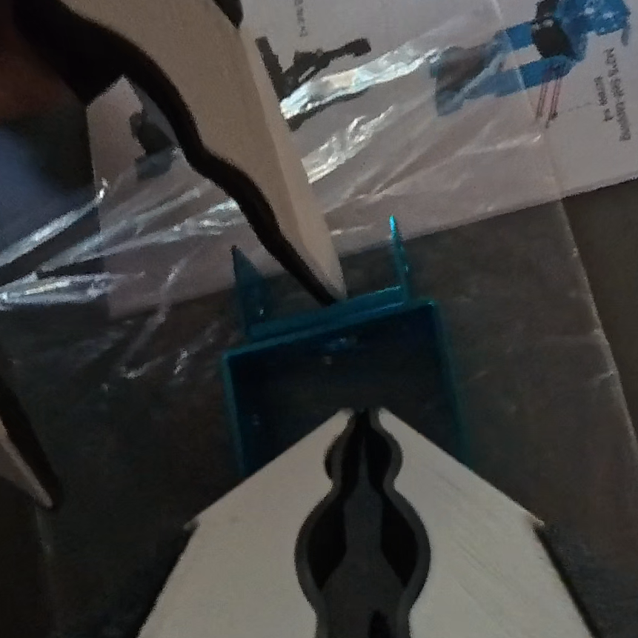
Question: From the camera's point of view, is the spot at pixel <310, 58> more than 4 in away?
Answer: yes

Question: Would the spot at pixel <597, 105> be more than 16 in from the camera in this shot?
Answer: no

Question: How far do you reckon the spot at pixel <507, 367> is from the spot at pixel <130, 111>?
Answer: My estimate is 5.8 in.

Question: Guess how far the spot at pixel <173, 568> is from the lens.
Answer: I'd estimate 3.3 in.

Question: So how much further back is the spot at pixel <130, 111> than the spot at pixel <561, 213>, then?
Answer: Close to 2.2 in.

